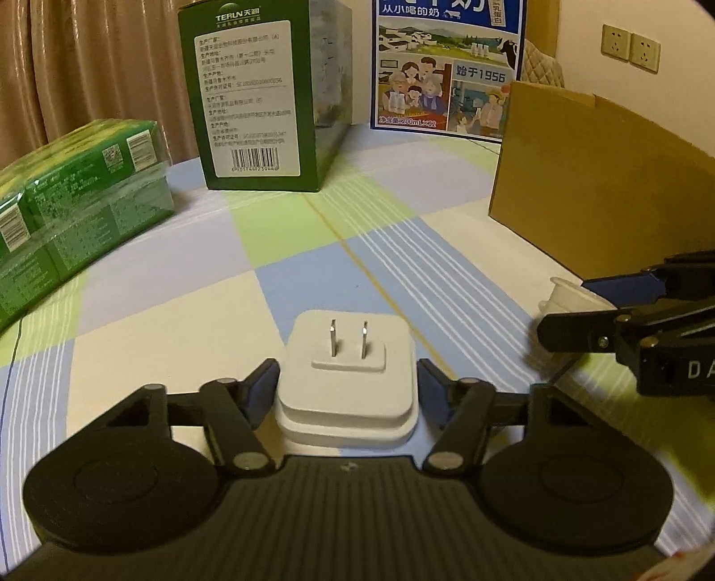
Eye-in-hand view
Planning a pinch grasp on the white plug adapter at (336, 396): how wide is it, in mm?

54 mm wide.

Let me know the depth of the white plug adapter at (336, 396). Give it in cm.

Close to 12.2 cm.

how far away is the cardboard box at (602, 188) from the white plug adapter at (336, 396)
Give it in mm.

Around 218 mm, point to point.

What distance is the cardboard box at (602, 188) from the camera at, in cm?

It's about 17.6 cm away.

